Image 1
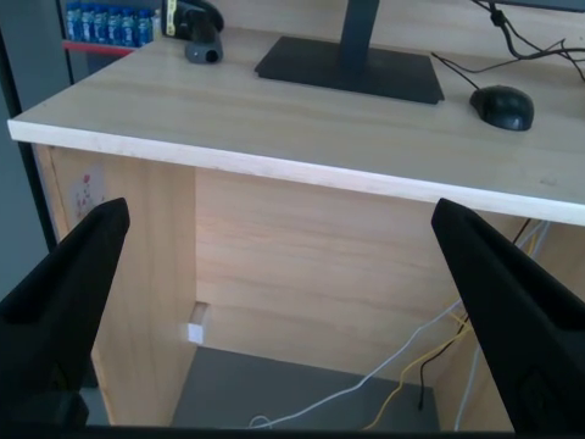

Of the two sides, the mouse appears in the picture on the right.
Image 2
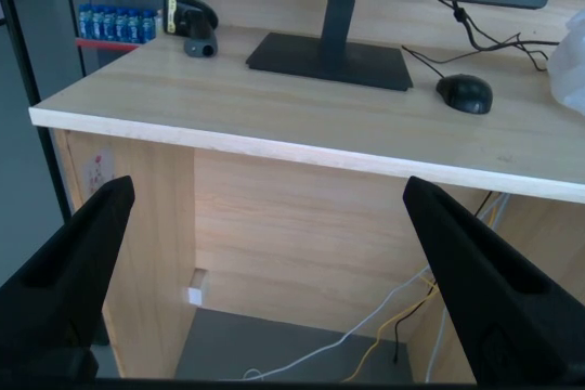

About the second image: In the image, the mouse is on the right.
